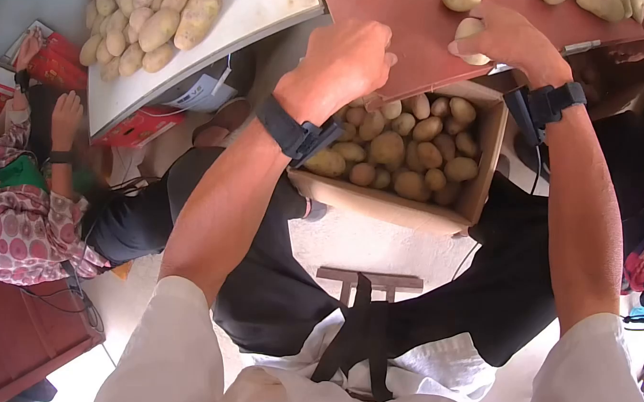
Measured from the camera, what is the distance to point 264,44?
751mm

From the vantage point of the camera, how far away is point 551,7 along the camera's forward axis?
0.973 feet

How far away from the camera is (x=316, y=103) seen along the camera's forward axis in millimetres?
233

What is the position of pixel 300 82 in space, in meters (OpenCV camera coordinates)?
(-0.020, -0.101, 0.237)

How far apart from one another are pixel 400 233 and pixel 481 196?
1.000 feet

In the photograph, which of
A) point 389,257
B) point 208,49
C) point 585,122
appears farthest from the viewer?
point 389,257

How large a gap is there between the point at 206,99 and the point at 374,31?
1.794ft

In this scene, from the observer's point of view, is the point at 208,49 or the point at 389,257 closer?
the point at 208,49

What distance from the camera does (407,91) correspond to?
14.24 inches

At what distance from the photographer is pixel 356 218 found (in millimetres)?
810

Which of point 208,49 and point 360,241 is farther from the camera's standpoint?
point 360,241

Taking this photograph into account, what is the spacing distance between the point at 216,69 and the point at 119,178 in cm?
66.6

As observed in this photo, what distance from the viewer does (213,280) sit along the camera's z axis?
0.290 m

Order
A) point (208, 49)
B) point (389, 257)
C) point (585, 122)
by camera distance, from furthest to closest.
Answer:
point (389, 257)
point (208, 49)
point (585, 122)

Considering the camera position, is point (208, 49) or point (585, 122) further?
point (208, 49)

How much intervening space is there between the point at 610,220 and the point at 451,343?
0.271 m

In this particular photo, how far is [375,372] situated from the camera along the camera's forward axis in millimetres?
359

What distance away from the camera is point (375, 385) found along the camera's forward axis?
0.341 metres

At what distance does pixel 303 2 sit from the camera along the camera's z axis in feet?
1.269

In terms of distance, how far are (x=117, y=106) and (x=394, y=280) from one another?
2.688 ft

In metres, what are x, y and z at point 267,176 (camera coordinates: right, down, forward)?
(-0.050, -0.021, 0.264)

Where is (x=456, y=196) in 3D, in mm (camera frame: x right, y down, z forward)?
(327, -8, 667)

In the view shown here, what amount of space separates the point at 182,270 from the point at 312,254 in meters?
0.613
